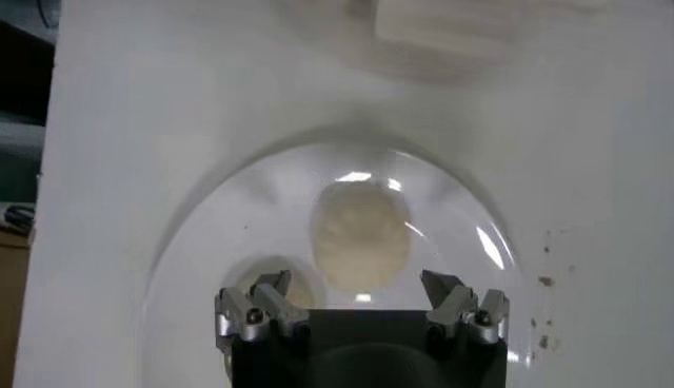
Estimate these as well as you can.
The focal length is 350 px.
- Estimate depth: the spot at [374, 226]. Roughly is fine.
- 0.30 m
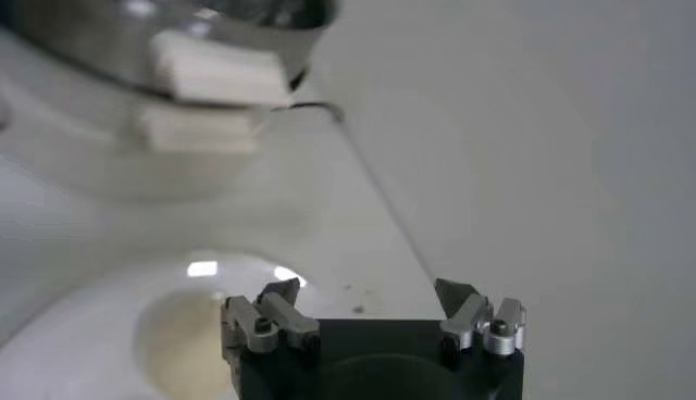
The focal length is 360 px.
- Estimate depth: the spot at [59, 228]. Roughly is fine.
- 0.29 m
